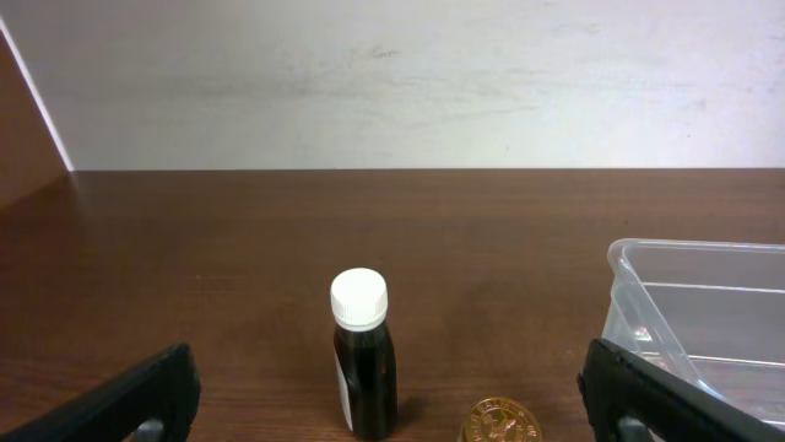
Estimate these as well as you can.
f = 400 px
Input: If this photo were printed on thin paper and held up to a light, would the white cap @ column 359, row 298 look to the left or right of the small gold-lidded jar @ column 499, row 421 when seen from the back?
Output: right
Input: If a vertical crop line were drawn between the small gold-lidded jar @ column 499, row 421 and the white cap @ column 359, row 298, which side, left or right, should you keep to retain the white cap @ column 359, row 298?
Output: left
